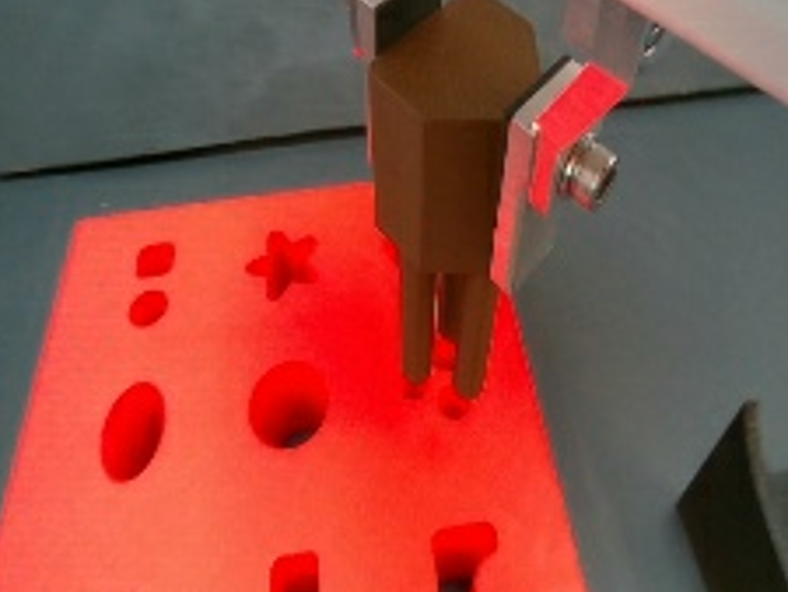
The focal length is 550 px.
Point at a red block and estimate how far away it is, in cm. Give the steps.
Position in the image: (285, 488)
Edges: (15, 465), (551, 465)
Apparent span = 551 - 15 = 536 px
Real span ~ 22.8 cm
Distance from the camera = focal length * real span / apparent span = 550 * 22.8 / 536 = 23.4 cm
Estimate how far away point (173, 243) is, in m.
0.294
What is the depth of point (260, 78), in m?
0.397
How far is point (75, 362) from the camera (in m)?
0.256
